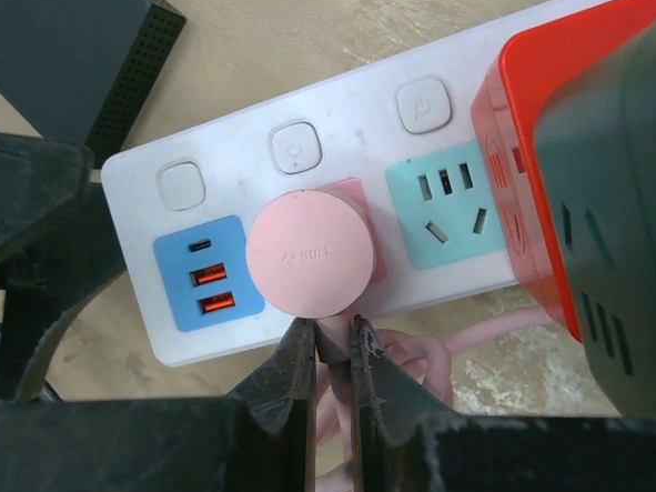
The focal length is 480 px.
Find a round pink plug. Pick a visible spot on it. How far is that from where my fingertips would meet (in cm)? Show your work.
Where the fingertips would meet: at (335, 333), depth ≈ 14.8 cm
Round pink plug: at (308, 251), depth ≈ 13.0 cm
Forward = object depth − fingertip depth = 13.0 − 14.8 = -1.8 cm
Right of the fingertips ≈ -0.7 cm
Down from the fingertips ≈ -2.5 cm
Straight-line distance = √(forward² + right² + down²) = √((-1.8)² + (-0.7)² + (-2.5)²) = 3.2 cm
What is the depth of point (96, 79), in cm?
24.8
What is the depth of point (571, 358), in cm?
20.1
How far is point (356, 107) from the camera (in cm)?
14.8
